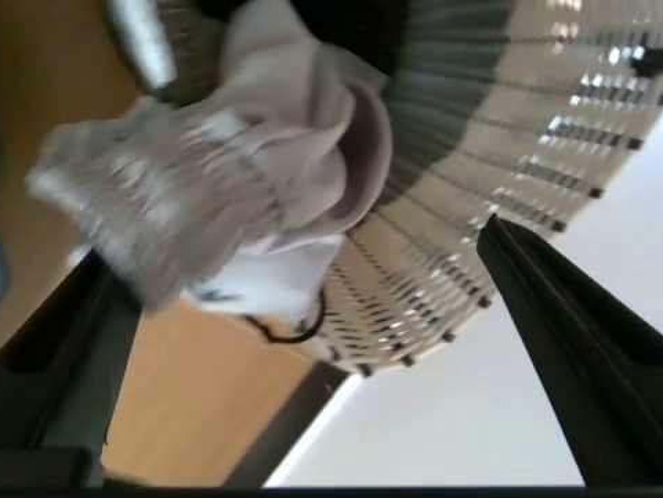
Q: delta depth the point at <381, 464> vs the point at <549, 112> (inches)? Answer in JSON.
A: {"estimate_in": 10.6}
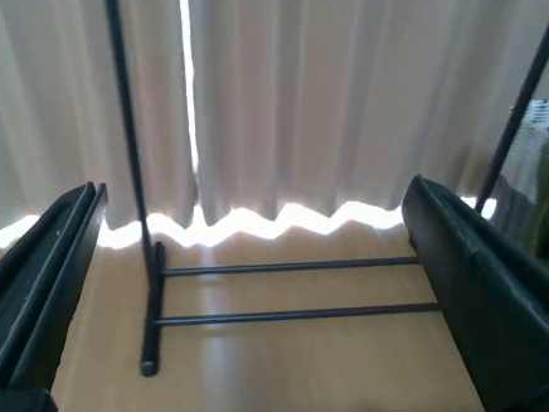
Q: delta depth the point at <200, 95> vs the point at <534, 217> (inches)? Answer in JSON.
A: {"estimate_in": 9.9}
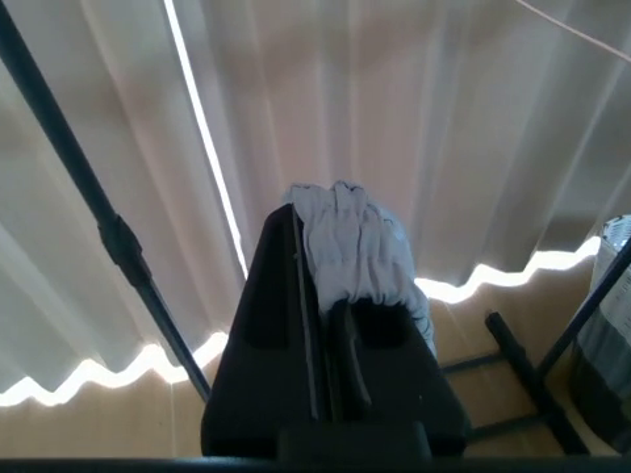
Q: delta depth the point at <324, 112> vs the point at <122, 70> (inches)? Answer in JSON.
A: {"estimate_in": 5.5}
